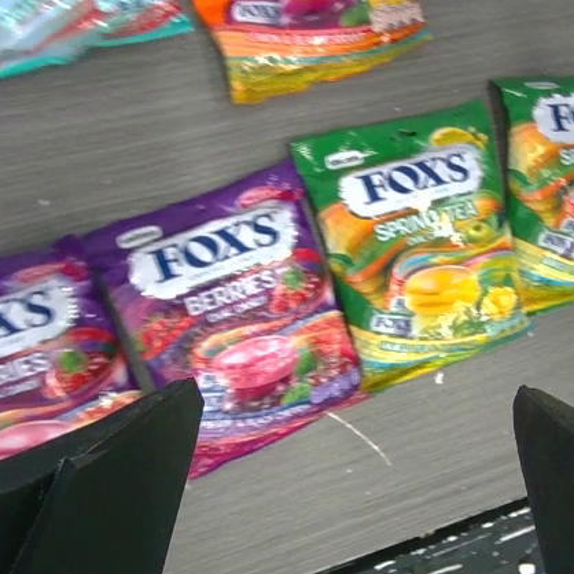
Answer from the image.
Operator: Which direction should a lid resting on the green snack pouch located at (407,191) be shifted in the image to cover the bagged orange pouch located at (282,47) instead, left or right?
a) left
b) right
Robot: a) left
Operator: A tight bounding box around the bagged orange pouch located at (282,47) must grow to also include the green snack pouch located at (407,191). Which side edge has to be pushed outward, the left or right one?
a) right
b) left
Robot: a) right
